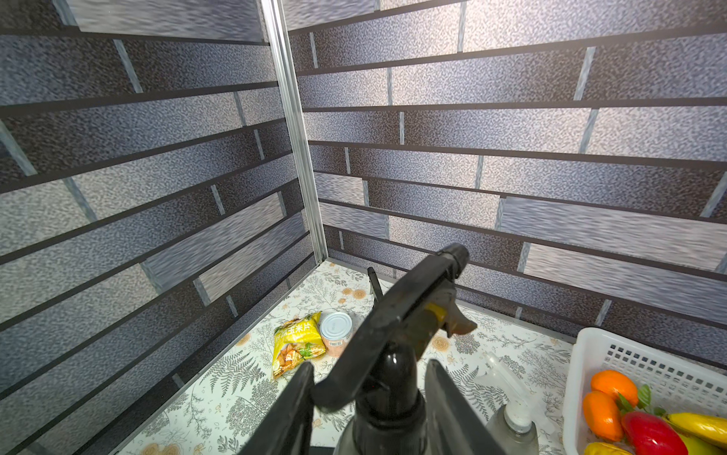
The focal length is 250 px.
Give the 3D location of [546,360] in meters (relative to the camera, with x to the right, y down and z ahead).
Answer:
(0.390, 0.264, 0.552)

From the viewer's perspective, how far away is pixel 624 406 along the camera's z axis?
40.9 centimetres

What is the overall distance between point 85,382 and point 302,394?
0.649 m

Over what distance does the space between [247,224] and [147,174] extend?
24.1 centimetres

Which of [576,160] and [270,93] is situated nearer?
[576,160]

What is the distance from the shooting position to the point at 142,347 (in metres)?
0.522

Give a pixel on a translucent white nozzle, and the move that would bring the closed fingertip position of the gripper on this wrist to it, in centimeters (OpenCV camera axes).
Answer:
(506, 377), offset (17.8, 12.5, 23.1)

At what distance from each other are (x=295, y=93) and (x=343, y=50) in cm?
18.4

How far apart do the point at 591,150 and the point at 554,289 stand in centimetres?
29.9

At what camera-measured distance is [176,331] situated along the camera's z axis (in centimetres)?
57.4

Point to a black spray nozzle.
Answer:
(409, 311)

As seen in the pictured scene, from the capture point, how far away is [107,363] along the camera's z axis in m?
0.477

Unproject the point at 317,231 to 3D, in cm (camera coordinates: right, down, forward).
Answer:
(-17.8, 0.6, 91.1)

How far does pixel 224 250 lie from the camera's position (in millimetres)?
637

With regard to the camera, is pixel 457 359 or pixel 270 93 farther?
pixel 270 93

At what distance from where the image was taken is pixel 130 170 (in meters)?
0.453

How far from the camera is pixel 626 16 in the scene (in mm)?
378

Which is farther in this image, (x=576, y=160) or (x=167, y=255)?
(x=167, y=255)

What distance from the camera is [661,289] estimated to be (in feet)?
1.618
